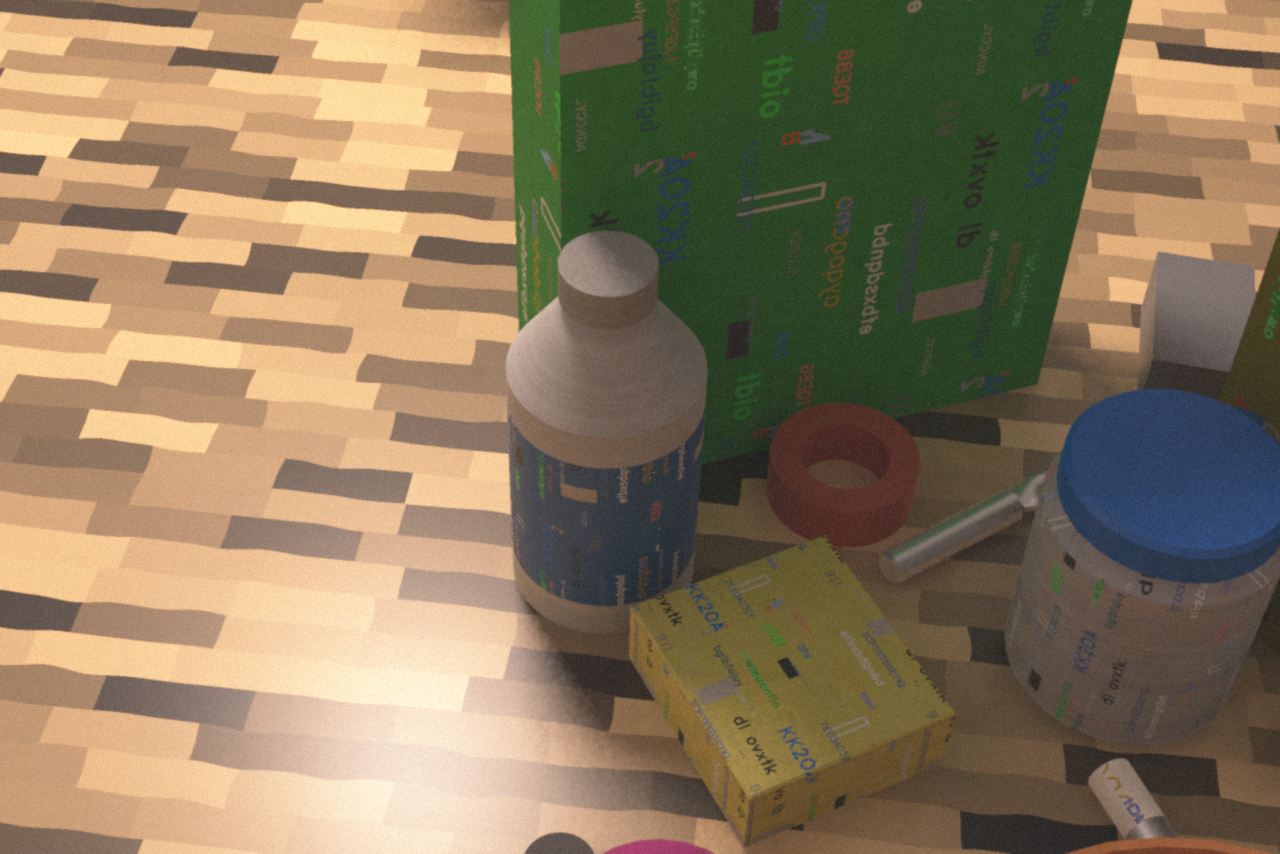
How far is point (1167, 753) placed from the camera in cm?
60.4

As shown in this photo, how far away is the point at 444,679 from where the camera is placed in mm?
617

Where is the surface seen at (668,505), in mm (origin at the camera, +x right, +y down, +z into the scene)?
(9, 25, 596)

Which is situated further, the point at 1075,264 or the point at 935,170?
the point at 1075,264

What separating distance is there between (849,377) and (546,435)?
6.03 inches

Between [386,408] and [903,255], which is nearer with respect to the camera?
[903,255]

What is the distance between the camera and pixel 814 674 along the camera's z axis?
587 millimetres

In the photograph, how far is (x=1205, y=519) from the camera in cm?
54.5

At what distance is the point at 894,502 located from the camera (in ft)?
2.138

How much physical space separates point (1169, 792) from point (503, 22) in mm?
483

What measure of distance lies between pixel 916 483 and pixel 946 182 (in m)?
0.109

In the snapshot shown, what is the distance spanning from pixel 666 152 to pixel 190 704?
0.235m

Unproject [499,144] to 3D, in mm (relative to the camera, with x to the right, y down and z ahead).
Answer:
(-62, -124, 819)

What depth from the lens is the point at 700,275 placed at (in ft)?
2.029

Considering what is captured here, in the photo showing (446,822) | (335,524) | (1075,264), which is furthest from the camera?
(1075,264)

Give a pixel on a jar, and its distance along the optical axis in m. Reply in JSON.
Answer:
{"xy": [1147, 566], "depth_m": 0.544}

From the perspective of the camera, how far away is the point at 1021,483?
67.3 cm

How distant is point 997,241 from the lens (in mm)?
656
